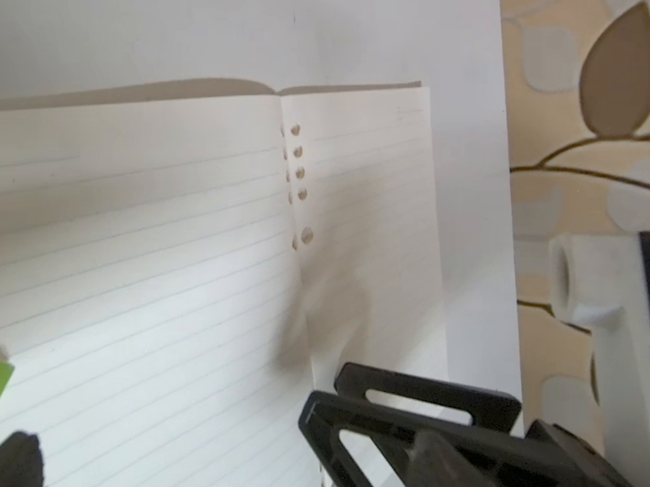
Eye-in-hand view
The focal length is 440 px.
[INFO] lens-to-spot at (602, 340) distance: 19 cm.
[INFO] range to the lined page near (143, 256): 14 cm.
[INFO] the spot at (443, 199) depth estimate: 34 cm.
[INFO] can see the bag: No.
